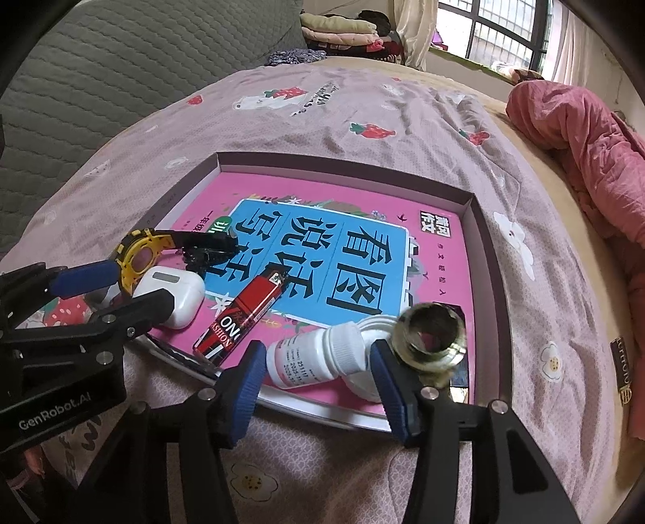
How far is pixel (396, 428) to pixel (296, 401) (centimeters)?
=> About 6.5 cm.
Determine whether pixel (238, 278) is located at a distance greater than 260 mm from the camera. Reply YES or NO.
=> NO.
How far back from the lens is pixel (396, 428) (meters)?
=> About 0.071 m.
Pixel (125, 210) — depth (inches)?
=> About 9.1 in.
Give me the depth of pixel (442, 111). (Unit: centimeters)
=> About 43.4 cm.
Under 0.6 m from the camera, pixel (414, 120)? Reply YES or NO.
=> YES.
